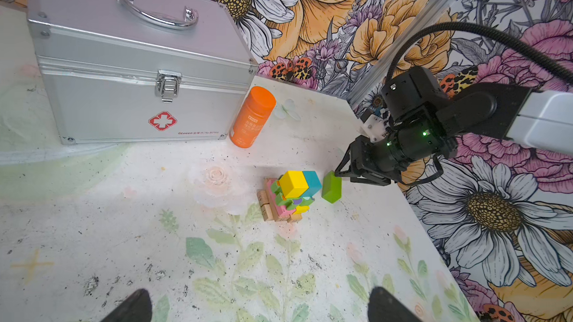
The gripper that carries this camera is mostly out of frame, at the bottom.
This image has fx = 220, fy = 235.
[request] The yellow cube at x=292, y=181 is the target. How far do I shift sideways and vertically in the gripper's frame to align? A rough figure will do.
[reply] Right 2 inches / down 3 inches.
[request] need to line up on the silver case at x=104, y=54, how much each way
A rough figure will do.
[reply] Left 6 inches / up 3 inches.
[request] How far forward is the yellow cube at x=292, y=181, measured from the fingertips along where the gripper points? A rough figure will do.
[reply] Roughly 9 inches.
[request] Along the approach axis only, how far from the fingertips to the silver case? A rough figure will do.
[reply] Roughly 8 inches.
